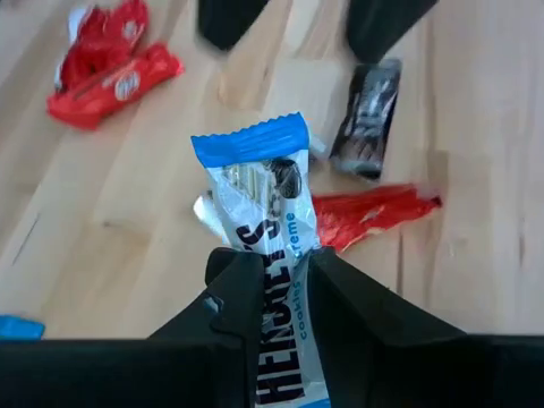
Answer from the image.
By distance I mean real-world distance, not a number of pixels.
The spot at (241, 28) and the spot at (36, 209) sit about 181 millimeters from each other.
In this image, the depth of the red candy at pixel (372, 215) is roughly 178 millimeters.
The distance from the camera to the blue-and-white candy at pixel (256, 197) is 99 millimeters.
Of the dark brown candy at pixel (366, 103) and the spot at (241, 28), the one farther from the camera is the dark brown candy at pixel (366, 103).
